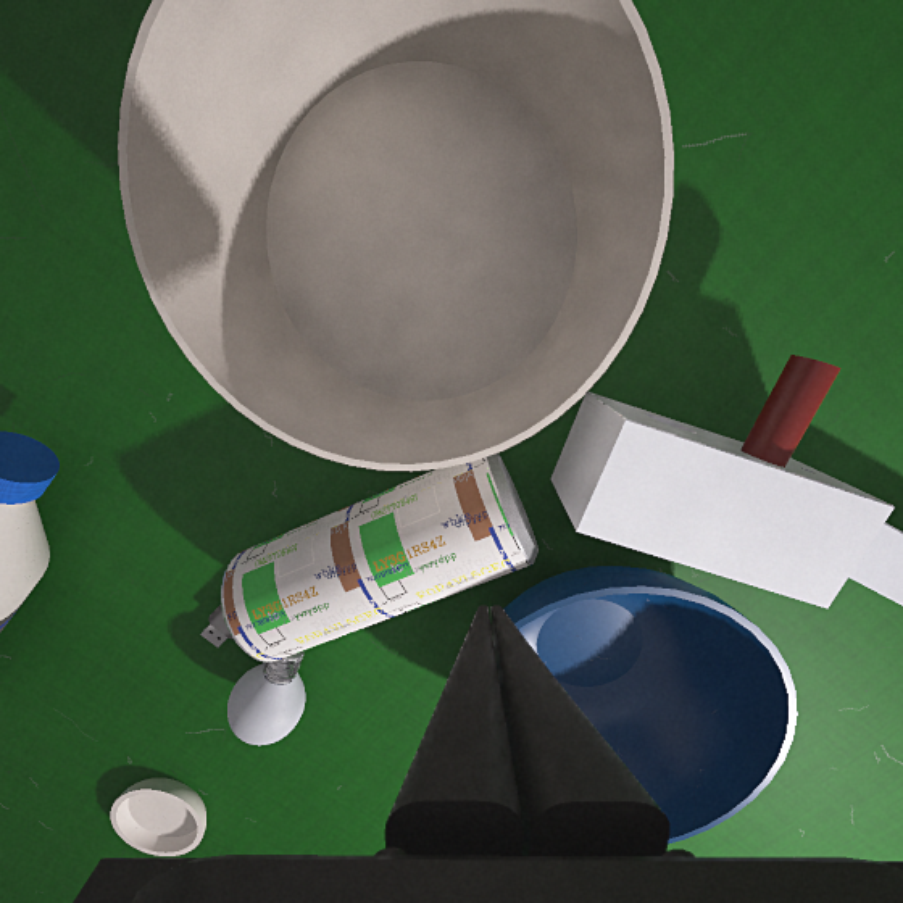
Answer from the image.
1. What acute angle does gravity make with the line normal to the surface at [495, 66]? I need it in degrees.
86 degrees
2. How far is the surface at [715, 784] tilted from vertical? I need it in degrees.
12 degrees
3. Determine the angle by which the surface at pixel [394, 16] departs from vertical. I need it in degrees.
4 degrees
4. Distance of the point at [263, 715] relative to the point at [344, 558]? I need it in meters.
0.108 m
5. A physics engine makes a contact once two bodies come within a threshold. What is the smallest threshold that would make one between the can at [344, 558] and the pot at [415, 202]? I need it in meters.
0.018 m
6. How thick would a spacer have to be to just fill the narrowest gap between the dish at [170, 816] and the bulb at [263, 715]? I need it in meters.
0.089 m
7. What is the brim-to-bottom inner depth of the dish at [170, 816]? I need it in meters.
0.008 m
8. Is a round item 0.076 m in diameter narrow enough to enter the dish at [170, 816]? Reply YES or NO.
NO
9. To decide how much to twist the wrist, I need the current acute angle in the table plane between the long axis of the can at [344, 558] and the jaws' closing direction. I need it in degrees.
25 degrees
